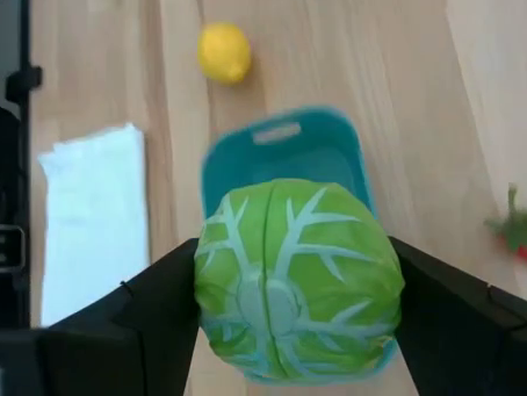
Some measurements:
[request] Which wording, farther from or closer to, turns 'the round light-green produce is ___ the lens than the lemon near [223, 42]' into an incorrect statement?
[reply] farther from
[request] Pulled directly away from the camera, would the round light-green produce lead the way ahead of the lemon?
[reply] no
